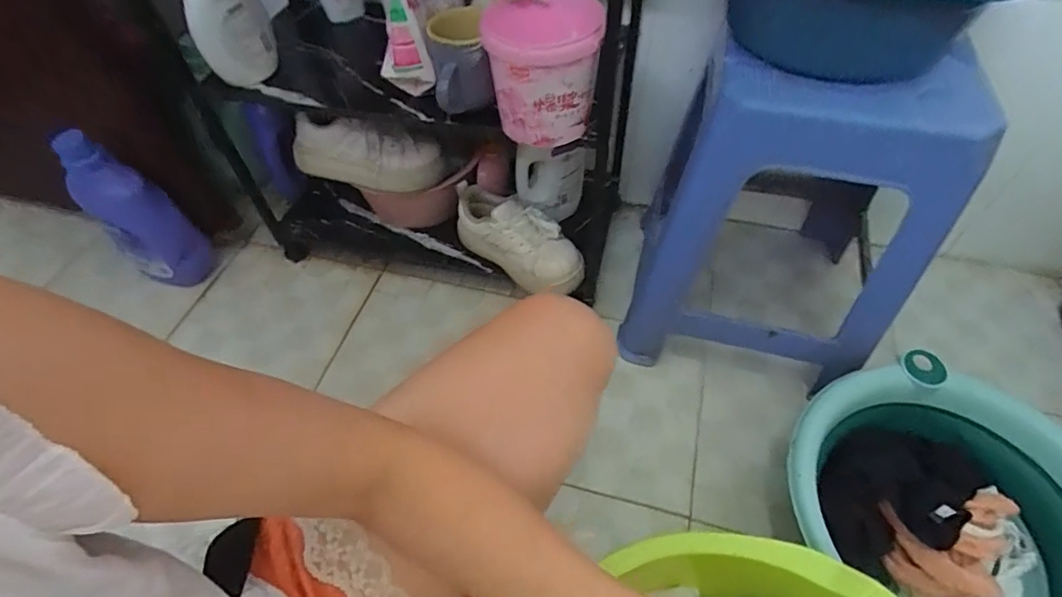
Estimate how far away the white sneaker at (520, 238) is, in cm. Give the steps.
Edge pixels: (457, 188), (583, 279)
Actual size across the line of sight ≈ 25.9 cm
Size in the image = √((583 − 457)² + (279 − 188)²) = 155 px
Focal length ≈ 520 px
Depth = focal length × actual size ÷ size in the image = 520 × 25.9 ÷ 155 = 86.9 cm
